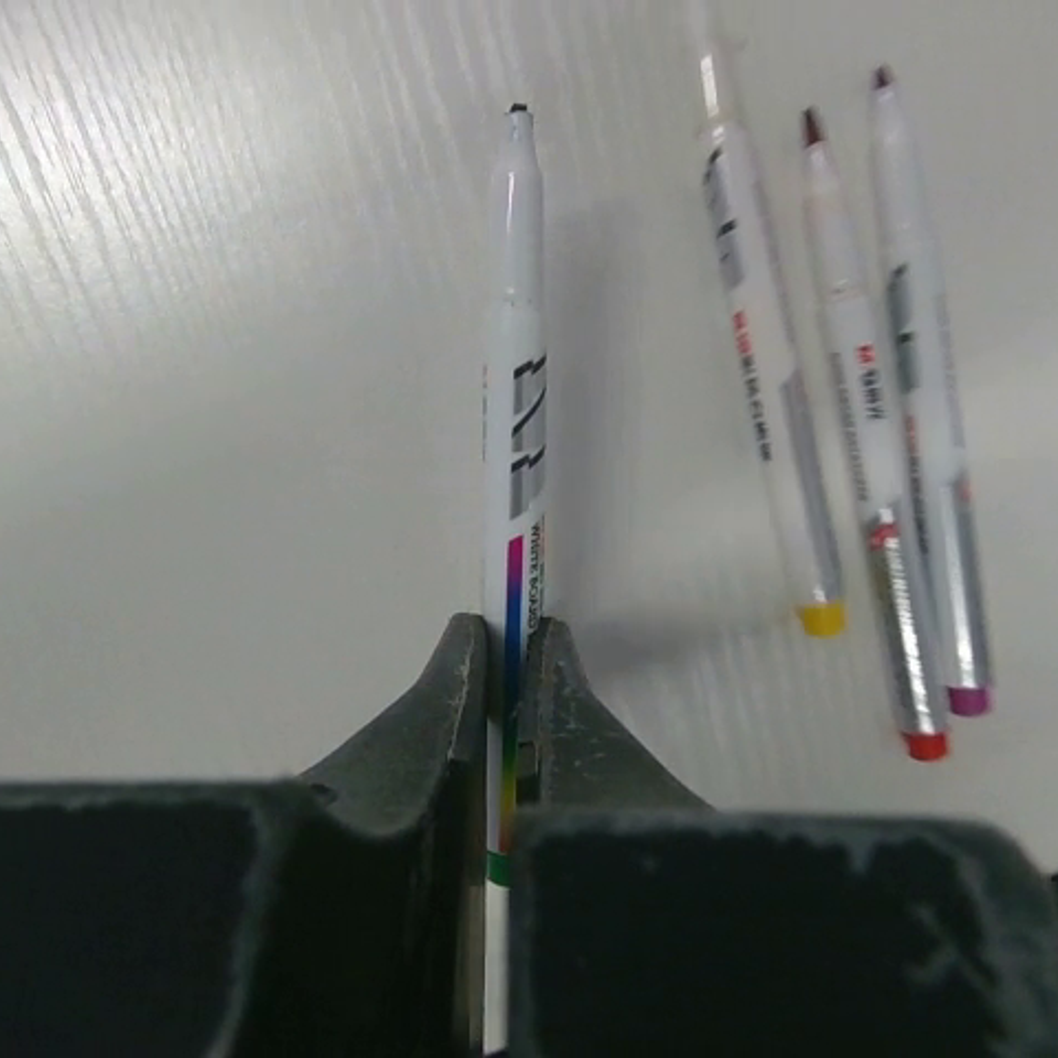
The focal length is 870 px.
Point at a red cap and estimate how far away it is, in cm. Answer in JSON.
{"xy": [926, 748], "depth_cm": 18.6}
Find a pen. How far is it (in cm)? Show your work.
Pixel: (849, 314)
Edges: (812, 112), (933, 760)
Size in the image = sqrt((933 - 812)**2 + (760 - 112)**2) = 659 px
True size ~ 13.5 cm
Depth = focal length * true size / size in the image = 870 * 13.5 / 659 = 17.8 cm
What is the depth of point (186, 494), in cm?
16.4
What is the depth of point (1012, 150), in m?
0.171
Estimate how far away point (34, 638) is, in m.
0.165
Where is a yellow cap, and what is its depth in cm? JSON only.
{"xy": [825, 618], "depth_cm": 17.8}
